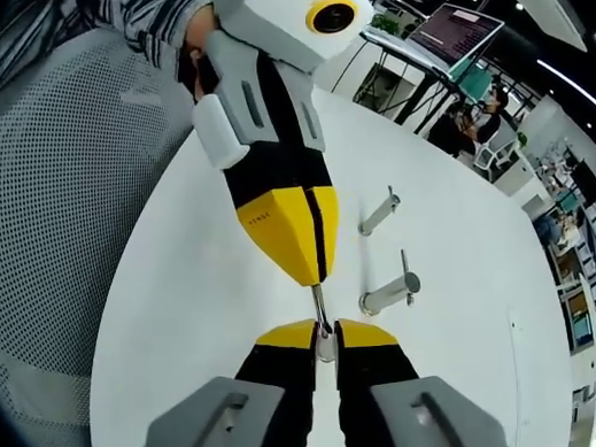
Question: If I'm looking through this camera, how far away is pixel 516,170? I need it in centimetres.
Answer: 220.9 centimetres from the camera.

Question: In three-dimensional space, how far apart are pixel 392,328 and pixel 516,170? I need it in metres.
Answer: Close to 3.523 metres.

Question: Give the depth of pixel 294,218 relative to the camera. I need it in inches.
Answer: Depth: 3.9 inches.

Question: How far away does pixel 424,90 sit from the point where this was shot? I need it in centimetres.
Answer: Maybe 64.9 centimetres.

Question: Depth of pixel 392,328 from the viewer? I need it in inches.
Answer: Somewhere near 8.7 inches.

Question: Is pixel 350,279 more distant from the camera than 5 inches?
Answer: yes

